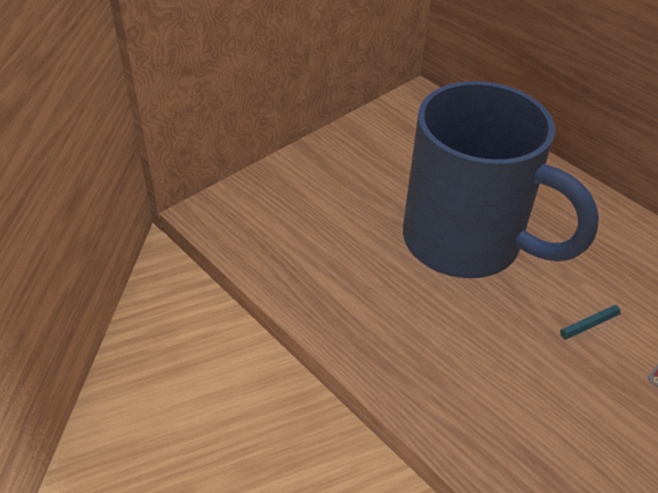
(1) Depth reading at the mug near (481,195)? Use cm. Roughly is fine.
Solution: 37
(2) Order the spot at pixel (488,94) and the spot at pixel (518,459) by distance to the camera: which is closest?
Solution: spot at pixel (518,459)
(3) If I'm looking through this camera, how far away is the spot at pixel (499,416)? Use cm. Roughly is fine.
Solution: 35
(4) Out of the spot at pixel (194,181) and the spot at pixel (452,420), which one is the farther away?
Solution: spot at pixel (194,181)
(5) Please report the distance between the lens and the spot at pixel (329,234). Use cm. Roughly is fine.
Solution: 44
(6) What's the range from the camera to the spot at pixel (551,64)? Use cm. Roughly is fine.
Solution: 46
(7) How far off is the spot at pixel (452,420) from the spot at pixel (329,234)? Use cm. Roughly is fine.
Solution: 13
